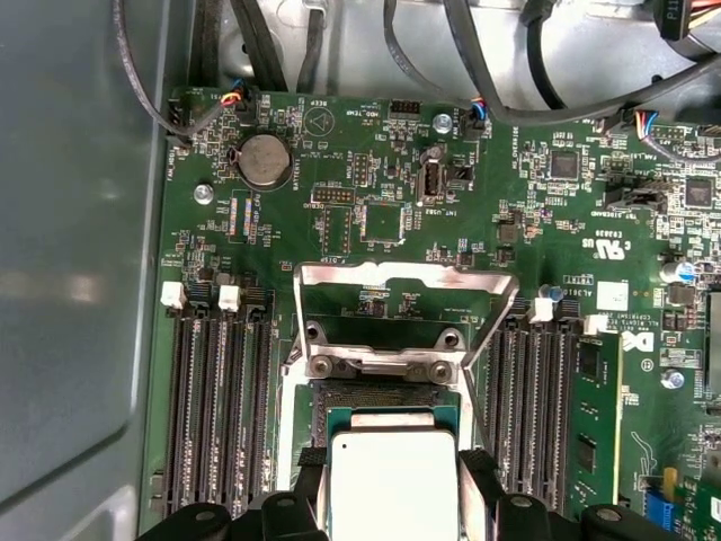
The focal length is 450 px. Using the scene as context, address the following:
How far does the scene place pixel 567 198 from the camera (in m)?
0.183

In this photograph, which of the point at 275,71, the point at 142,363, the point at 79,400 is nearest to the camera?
the point at 79,400

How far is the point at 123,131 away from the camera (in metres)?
0.150

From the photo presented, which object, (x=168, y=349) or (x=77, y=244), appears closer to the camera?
(x=77, y=244)

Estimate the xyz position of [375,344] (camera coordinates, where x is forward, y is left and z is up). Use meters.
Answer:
(0.178, -0.006, -0.027)

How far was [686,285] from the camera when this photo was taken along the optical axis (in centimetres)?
18.3

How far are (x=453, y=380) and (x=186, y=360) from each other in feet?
0.340

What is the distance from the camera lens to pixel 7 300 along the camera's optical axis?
4.02 inches

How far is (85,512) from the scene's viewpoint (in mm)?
139

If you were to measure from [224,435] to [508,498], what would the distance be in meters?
0.113

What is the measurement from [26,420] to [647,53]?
0.271 m

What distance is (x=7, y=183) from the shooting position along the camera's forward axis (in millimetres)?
100

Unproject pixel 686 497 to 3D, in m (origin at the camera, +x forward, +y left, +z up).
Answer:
(0.162, -0.120, -0.081)

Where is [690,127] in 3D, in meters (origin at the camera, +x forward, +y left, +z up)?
(0.186, -0.139, 0.063)

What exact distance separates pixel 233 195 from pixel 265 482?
0.374 feet

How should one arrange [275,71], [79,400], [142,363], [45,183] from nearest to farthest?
[45,183] → [79,400] → [142,363] → [275,71]

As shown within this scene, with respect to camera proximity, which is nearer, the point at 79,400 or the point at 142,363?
the point at 79,400

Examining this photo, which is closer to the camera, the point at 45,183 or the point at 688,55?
the point at 45,183

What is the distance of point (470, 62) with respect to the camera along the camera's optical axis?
0.140 meters

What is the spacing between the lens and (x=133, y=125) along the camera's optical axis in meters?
0.156

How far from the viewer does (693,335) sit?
0.182 metres

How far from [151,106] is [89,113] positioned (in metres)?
0.026

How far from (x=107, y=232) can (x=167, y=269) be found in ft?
0.114
